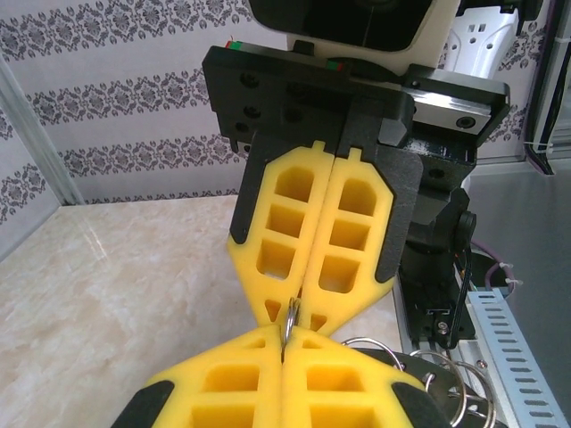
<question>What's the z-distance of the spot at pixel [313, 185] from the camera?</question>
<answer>~4.3 in</answer>
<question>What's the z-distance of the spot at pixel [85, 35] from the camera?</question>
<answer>~25.7 in</answer>
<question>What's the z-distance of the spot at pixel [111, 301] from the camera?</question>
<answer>~20.7 in</answer>
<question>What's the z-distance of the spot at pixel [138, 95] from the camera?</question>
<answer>~28.0 in</answer>
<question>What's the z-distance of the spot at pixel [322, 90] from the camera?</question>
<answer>~4.5 in</answer>
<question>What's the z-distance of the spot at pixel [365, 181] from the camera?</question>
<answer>~4.2 in</answer>
